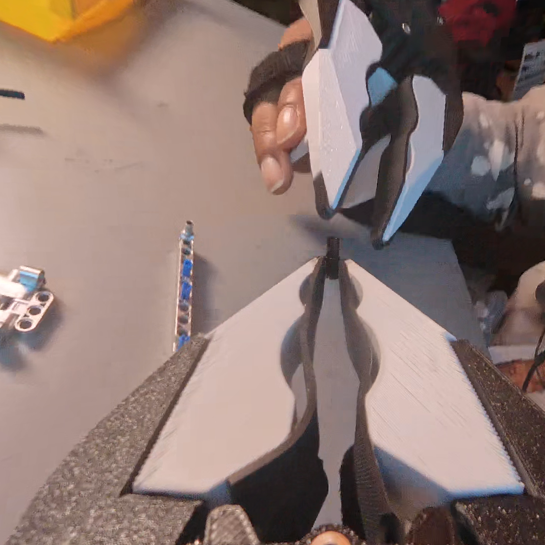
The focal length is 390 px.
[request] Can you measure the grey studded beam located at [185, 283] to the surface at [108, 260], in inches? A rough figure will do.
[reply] roughly 2 in
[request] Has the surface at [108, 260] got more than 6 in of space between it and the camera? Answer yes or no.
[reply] yes
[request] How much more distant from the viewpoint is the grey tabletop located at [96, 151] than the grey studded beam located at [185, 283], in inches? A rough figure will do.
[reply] roughly 3 in
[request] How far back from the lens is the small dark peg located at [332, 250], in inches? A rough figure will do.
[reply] roughly 6 in
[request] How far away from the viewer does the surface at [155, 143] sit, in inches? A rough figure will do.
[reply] roughly 13 in
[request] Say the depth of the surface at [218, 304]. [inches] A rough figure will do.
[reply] roughly 10 in
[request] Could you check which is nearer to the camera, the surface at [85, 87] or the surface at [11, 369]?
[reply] the surface at [11, 369]
